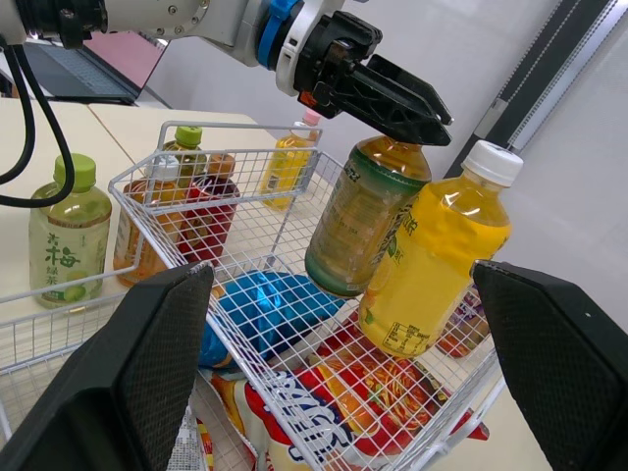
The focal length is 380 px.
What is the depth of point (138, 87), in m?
0.997
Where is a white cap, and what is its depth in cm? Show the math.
Position in the image: (497, 166)
Endpoints: (470, 152), (517, 175)
Apparent size = sqrt((517 - 470)^2 + (175 - 152)^2) = 52 px
Physical size: about 2.7 cm
Distance = focal length * physical size / apparent size = 380 * 2.7 / 52 = 19.7 cm
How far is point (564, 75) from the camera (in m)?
0.665
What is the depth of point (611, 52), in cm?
66.8
